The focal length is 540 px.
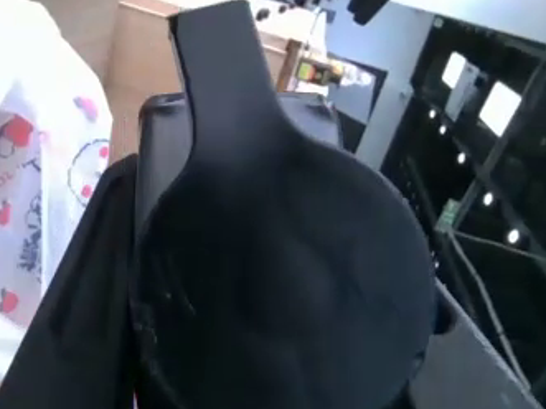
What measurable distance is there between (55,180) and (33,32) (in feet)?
0.532

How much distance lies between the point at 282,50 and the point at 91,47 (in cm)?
26.5

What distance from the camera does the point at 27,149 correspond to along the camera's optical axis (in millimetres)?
509

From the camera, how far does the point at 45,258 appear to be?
48.7 cm

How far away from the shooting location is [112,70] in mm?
777

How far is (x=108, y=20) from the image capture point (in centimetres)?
70.4

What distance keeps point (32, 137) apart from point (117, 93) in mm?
307

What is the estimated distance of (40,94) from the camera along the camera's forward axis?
0.450 metres

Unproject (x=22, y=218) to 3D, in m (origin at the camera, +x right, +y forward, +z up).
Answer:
(-0.262, 0.526, -0.015)

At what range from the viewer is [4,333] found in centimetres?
50.2

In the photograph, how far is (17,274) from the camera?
0.540 metres

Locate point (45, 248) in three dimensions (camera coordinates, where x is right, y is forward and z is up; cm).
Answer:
(-21.8, 48.6, -4.2)

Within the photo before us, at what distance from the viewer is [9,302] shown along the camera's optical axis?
0.543 meters

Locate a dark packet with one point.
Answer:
(286, 281)
